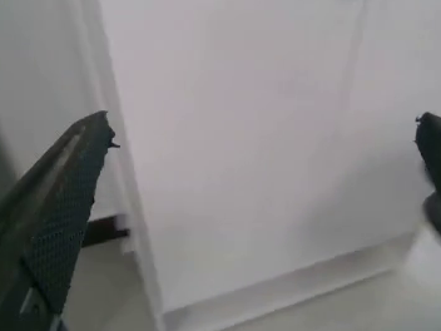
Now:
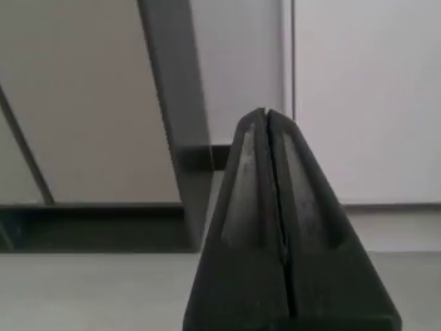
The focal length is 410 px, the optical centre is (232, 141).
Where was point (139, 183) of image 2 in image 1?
out of view
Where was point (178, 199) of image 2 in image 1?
out of view
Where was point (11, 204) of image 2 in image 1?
out of view
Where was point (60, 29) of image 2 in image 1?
out of view
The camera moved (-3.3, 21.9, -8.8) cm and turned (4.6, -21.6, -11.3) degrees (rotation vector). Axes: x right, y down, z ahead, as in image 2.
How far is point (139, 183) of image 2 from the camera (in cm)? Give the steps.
Same point in image 1: out of view, so can't triangulate
Depth: about 64.3 cm
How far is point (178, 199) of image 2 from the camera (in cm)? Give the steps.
Same point in image 1: out of view, so can't triangulate
Depth: about 66.0 cm
